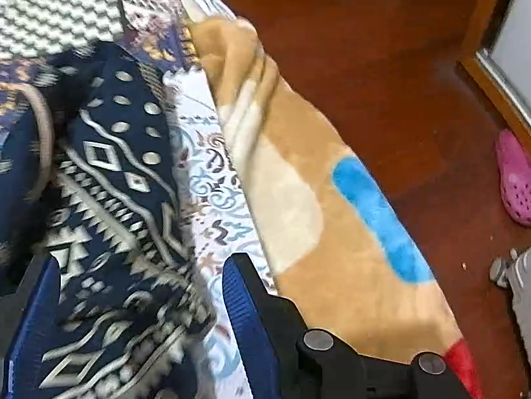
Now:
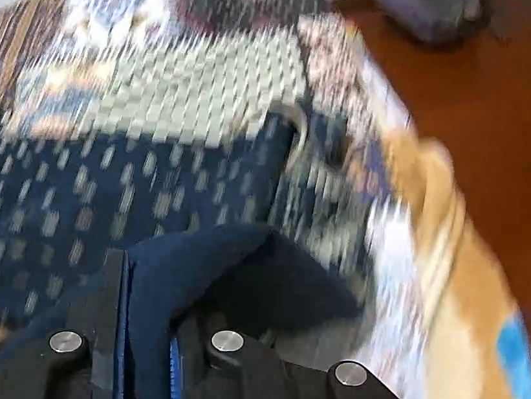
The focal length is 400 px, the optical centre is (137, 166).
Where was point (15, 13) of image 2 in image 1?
out of view
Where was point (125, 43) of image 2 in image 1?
out of view
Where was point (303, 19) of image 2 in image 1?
out of view
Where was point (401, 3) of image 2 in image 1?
out of view
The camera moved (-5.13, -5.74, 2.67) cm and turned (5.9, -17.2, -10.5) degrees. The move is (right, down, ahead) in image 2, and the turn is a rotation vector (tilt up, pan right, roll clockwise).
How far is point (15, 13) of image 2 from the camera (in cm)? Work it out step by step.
In image 1: out of view, so can't triangulate
Depth by eye ≈ 72.5 cm
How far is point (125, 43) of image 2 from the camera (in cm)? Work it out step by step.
In image 1: out of view, so can't triangulate
Depth by eye ≈ 58.3 cm
